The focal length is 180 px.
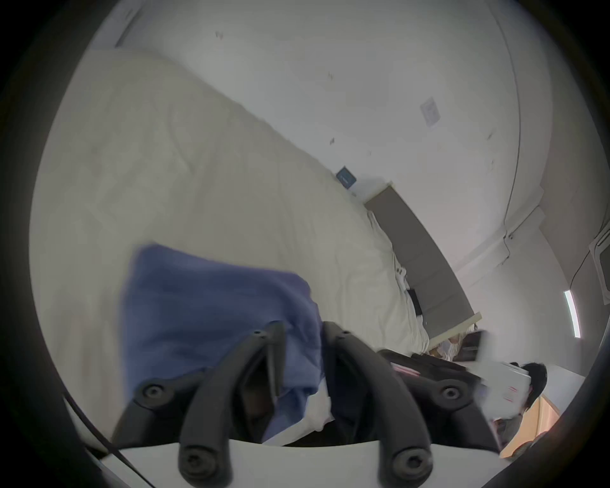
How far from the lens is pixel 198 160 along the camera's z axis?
11.00 inches

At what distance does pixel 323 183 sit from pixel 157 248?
2.895 ft

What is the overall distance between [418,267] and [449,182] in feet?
4.587

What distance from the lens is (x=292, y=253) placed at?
0.345m

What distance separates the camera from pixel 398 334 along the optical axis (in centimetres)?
51.3

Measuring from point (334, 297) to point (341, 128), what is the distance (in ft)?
3.638

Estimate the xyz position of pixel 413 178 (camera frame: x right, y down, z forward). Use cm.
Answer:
(102.9, -63.0, 145.3)

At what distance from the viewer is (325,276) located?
0.389 m

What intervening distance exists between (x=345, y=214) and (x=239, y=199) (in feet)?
1.998

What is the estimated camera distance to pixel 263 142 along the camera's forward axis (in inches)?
24.68

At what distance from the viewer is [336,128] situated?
1017 millimetres

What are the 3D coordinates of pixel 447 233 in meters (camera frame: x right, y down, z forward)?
(1.872, -0.153, 1.904)

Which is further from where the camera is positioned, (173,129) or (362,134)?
(362,134)

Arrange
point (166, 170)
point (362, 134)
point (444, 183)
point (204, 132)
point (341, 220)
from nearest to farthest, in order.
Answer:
1. point (166, 170)
2. point (204, 132)
3. point (341, 220)
4. point (362, 134)
5. point (444, 183)

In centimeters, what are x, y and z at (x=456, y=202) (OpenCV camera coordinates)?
(196.7, -55.0, 177.6)

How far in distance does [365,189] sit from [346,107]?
2.348ft

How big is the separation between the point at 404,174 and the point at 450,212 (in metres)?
0.906

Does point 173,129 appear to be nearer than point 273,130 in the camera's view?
Yes

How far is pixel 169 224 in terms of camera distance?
18.1 cm

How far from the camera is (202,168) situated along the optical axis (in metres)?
0.276

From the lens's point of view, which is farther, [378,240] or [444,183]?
[444,183]

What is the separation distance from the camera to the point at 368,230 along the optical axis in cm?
99.6

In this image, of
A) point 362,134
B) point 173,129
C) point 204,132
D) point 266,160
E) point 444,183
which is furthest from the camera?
point 444,183
